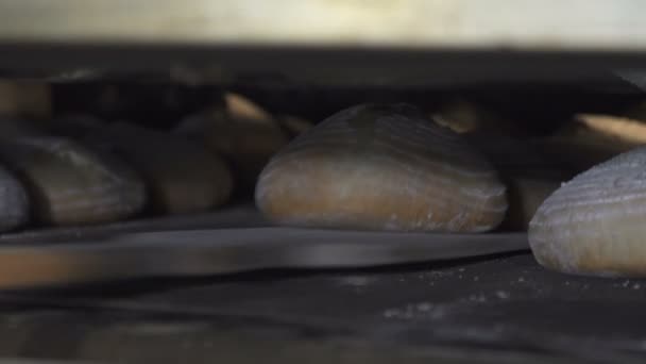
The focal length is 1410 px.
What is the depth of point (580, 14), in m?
0.75
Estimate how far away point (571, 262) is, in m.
1.16
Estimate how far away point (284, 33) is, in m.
0.75
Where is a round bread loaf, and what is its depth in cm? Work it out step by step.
Position in the image: (381, 177)
Endpoints: (262, 172), (503, 185)
Span in the image = sqrt((503 - 262)**2 + (185 - 172)**2) = 241 px
Real span ~ 22.0 cm
Distance from the camera = focal length * real span / span in the image = 1410 * 22.0 / 241 = 128.7 cm
